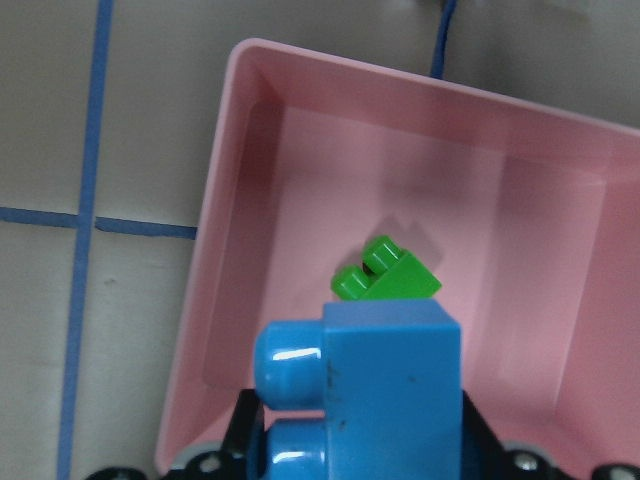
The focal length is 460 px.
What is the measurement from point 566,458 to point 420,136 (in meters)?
0.263

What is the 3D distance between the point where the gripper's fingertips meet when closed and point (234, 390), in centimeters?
20.3

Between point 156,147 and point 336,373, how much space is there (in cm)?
24.5

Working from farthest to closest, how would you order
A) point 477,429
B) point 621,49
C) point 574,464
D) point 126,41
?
point 621,49 → point 574,464 → point 126,41 → point 477,429

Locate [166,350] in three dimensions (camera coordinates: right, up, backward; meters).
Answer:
(-0.114, -0.081, -0.335)

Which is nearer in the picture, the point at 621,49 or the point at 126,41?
the point at 126,41

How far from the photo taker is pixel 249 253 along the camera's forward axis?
33.2 centimetres

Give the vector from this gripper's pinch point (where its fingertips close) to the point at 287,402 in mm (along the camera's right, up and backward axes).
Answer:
(-23, 9, 21)

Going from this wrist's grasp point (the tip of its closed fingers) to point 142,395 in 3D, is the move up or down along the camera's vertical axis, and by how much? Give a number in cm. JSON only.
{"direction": "down", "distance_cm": 5.5}

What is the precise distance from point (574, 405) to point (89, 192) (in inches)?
15.53

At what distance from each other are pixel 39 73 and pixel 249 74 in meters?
0.154

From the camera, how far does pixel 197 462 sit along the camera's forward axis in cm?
10.7

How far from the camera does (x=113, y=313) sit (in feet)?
1.075

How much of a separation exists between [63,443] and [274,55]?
306 millimetres

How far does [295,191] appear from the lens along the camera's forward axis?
331 millimetres

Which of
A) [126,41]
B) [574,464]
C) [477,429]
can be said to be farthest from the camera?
[574,464]

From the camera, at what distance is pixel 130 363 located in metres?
0.333

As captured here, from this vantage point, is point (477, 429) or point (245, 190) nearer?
point (477, 429)

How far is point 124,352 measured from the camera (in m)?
0.331

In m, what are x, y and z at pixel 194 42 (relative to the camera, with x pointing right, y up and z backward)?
(-0.089, 0.134, -0.315)

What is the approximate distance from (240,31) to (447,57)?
0.491 feet

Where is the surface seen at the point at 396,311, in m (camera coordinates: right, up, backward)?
(0.022, -0.023, -0.144)

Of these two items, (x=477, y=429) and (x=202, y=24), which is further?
(x=202, y=24)

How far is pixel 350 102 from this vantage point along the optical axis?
0.949ft

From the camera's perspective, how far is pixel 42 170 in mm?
311

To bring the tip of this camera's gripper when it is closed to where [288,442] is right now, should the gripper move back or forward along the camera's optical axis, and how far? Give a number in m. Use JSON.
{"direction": "back", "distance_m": 0.026}

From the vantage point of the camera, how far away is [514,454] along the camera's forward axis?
112mm
